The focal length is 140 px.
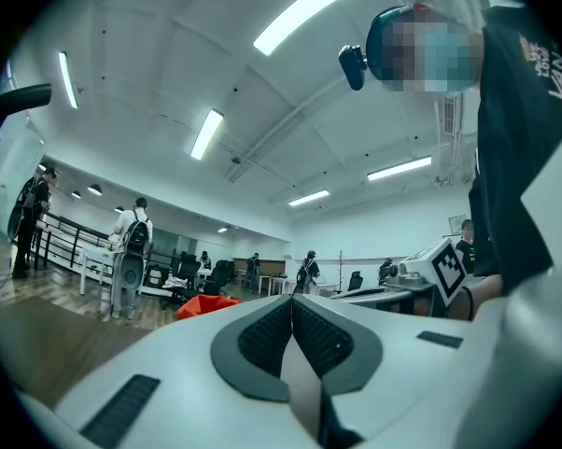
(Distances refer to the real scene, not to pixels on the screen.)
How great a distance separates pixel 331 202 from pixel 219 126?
348.6 cm

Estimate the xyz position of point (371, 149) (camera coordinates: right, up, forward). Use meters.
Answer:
(1.825, 1.542, 2.373)

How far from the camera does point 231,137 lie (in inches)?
108.32

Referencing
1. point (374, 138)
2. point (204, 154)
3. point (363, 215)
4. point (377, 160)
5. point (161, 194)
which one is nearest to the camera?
point (374, 138)

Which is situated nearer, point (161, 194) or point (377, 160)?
point (377, 160)

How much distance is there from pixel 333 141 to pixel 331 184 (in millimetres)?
1236

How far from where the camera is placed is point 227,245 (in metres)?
5.608

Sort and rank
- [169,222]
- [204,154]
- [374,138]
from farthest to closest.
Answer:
1. [169,222]
2. [204,154]
3. [374,138]

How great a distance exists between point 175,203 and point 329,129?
12.296 feet

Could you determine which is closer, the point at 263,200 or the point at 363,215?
the point at 363,215

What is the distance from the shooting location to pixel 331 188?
142.84 inches

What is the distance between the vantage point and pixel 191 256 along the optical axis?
9.124 ft

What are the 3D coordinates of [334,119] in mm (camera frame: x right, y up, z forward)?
(912, 1828, 2024)

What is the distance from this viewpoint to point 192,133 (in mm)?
2644

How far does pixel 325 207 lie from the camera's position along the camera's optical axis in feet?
13.515

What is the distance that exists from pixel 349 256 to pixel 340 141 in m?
2.938

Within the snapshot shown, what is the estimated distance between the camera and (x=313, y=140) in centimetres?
253.0

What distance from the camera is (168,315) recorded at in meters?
1.704

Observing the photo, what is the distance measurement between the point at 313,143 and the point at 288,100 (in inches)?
38.84

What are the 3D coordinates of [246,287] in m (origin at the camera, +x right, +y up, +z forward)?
(-1.302, -2.364, 5.025)

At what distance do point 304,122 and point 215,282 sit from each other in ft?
10.321

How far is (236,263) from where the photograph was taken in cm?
573.4

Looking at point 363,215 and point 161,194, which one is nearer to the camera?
point 161,194
